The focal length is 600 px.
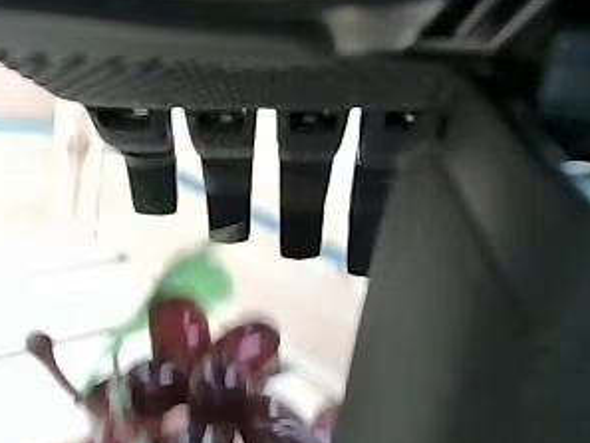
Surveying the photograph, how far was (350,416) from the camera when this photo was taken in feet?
0.222

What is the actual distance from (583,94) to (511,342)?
23mm

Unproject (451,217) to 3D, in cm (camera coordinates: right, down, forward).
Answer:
(1.4, 0.0, 5.5)

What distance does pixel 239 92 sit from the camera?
7.3 cm

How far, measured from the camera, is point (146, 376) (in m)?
0.157

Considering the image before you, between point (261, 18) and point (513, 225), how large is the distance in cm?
2.7

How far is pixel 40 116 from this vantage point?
1.275 feet

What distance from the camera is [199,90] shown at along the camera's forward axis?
73 millimetres

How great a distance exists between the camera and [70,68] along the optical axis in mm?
66

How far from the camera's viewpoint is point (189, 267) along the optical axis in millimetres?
200

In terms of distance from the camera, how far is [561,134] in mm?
56

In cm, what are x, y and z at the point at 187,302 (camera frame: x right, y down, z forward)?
(-3.1, 2.4, 17.7)

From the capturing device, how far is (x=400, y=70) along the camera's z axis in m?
0.064

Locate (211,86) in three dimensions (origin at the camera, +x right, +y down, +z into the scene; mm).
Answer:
(-9, -15, 72)
